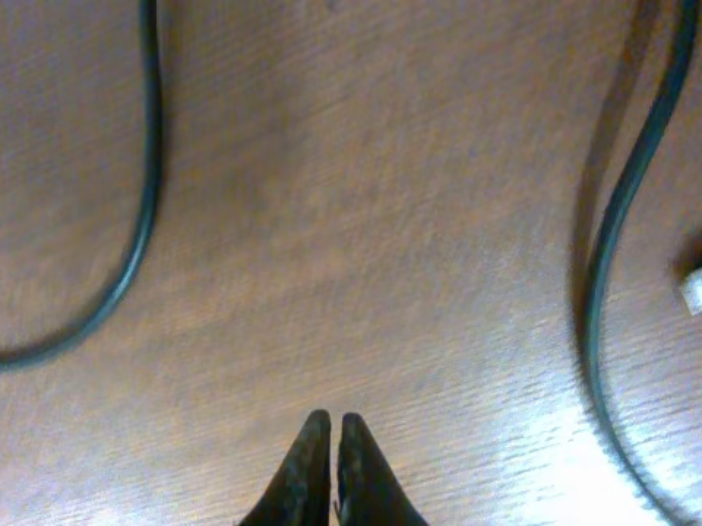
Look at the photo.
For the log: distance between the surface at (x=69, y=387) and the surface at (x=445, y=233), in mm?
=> I'd say 149 mm.
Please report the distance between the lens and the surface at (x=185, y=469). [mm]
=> About 175 mm from the camera.
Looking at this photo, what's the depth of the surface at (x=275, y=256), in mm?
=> That's 160 mm.
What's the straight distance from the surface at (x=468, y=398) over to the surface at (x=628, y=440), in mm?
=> roughly 53 mm
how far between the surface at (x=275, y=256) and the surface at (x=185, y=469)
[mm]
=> ~89 mm
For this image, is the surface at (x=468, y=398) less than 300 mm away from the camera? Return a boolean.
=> true
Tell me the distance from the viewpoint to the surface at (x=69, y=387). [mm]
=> Estimated at 175 mm.
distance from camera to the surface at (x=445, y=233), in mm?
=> It's 153 mm away.
